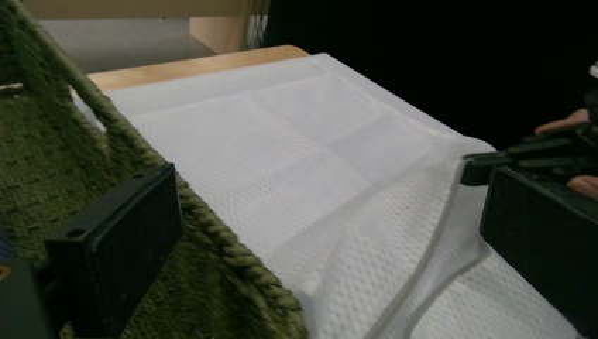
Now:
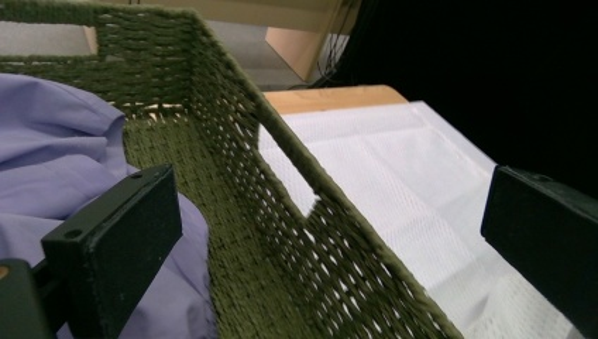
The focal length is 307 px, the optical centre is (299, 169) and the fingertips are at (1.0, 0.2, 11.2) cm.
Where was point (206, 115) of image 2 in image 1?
[40, 89]
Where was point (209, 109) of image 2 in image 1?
[37, 81]
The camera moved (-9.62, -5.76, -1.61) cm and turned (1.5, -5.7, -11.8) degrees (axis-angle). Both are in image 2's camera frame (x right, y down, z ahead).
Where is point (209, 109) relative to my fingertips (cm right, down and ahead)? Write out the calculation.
In image 1: (37, 81)
Lens distortion: small
Corrected for the turn = (37, 81) rotated by (-1.5, 5.7, 11.8) degrees = (108, 51)
Parallax in x = 108 − 209 = -101 px
Pixels from centre = 108 − 299 = -191 px
Depth = (focal length × move right − pixels from centre × move ahead) / parallax = (307 × (-9.62) − (-191) × (-1.61)) / (-101) = (-2953.34 − 307.51) / (-101) = -3260.85 / (-101) = 32.3 cm
Right of the camera = (x − centre x) × depth / focal length = (209 − 299) × 32.3 / 307 = -9.5 cm
Down from the camera = (y − centre y) × depth / focal length = (109 − 169) × 32.3 / 307 = -6.3 cm
Offset = (right, down, depth) − fingertips = (-9.5, -6.3, 32.3) − (1.0, 0.2, 11.2) = (-10.5, -6.5, 21.1) cm
Would closing now pinch that exact spot? no
